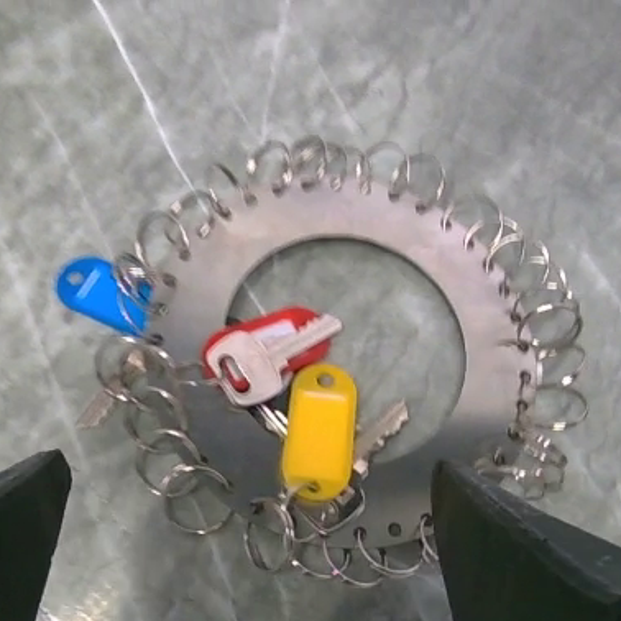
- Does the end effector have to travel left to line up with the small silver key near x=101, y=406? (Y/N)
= Y
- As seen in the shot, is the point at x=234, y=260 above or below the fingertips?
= above
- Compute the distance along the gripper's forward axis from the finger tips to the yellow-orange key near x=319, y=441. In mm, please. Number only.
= 40
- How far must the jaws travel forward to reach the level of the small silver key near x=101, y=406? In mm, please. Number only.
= 55
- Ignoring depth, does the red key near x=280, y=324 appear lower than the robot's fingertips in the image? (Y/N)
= N
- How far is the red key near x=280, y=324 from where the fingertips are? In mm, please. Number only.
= 90
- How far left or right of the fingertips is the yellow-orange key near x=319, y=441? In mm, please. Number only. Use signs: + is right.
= 21
